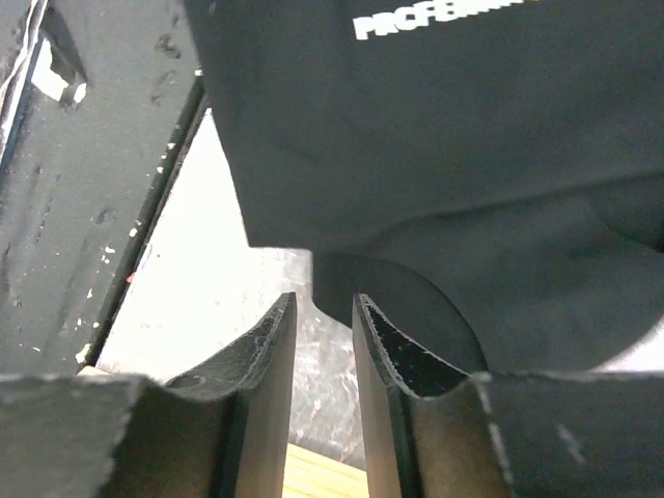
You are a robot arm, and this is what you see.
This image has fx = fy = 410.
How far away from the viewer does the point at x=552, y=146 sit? 0.174 m
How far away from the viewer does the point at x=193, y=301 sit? 0.196 m
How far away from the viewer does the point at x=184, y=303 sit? 0.196 m
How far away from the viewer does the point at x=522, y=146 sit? 0.173 m
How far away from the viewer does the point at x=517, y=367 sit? 0.208 m
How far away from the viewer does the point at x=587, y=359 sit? 0.203 m
